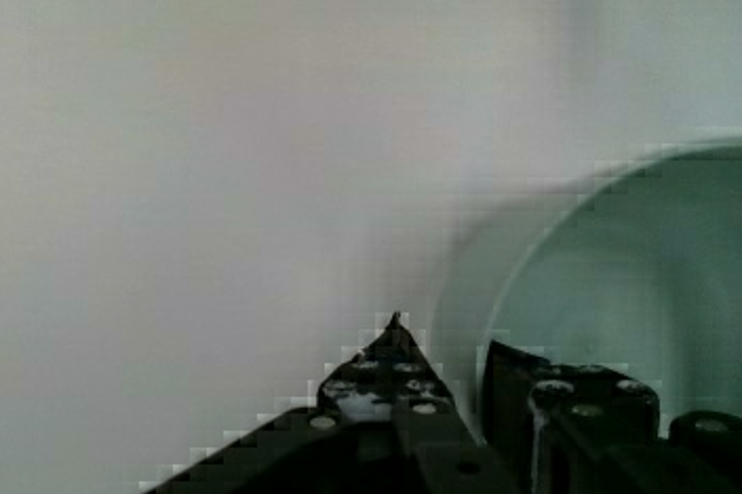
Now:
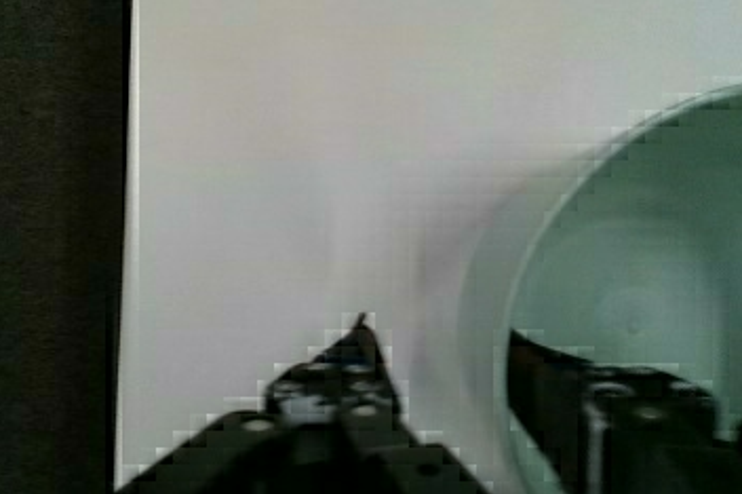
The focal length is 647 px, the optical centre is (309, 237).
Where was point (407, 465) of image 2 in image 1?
on the gripper
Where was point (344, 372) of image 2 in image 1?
on the gripper
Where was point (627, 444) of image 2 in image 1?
on the gripper
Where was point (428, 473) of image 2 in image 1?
on the gripper
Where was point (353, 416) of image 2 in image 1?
on the gripper
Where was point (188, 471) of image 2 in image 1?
on the gripper
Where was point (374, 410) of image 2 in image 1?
on the gripper
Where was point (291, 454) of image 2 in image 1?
on the gripper
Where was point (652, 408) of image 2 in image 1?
on the gripper
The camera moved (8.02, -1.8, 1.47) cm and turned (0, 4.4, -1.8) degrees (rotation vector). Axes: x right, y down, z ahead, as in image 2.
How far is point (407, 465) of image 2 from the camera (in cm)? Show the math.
Match in image 1: it moves with the camera, so can't triangulate
Depth ≈ 8.7 cm
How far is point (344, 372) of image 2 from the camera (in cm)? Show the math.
Match in image 1: it moves with the camera, so can't triangulate
Depth ≈ 13.6 cm
